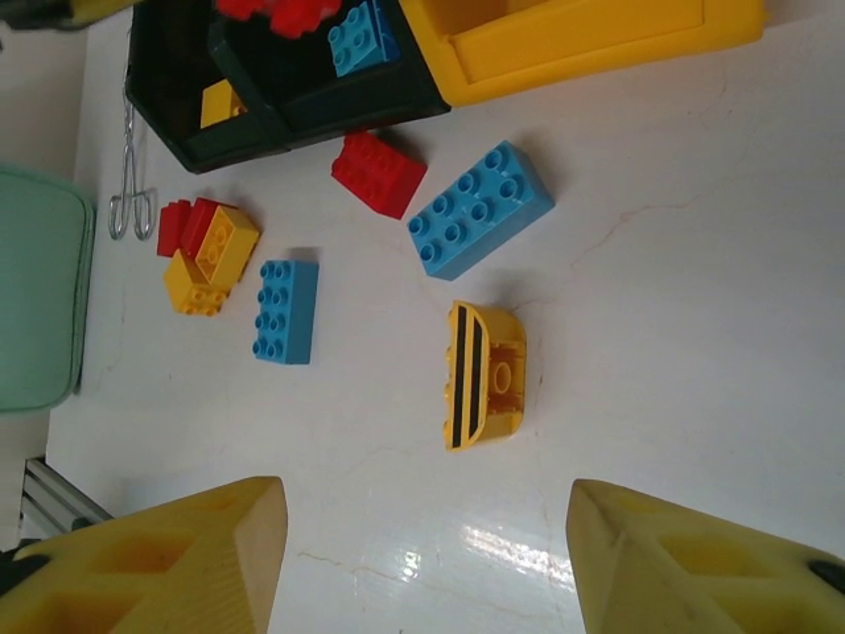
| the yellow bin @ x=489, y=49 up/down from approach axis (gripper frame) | up 3.0 inches |
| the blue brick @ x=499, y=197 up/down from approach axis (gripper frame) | up 0.8 inches |
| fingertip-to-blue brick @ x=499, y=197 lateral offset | right 1.2 inches |
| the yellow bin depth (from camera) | 8.1 inches |
